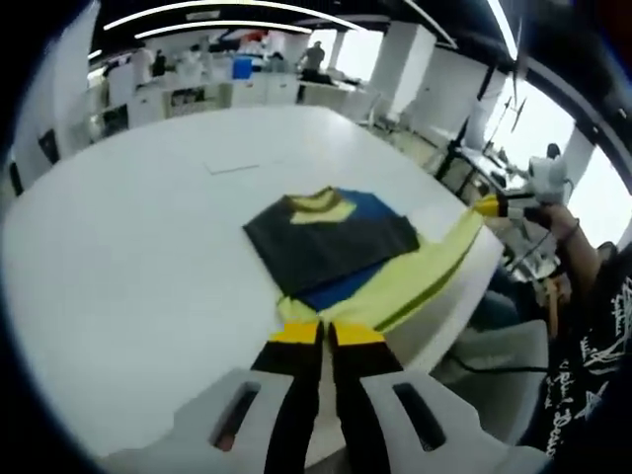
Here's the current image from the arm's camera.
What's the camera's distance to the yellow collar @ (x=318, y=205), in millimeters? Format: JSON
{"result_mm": 439}
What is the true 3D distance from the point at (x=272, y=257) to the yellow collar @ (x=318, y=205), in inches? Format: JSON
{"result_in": 6.6}
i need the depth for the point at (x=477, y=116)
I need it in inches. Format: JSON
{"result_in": 26.1}
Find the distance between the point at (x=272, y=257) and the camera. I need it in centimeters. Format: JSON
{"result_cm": 32.2}
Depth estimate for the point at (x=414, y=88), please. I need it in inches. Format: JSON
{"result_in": 132.0}
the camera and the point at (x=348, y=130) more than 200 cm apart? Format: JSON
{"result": false}
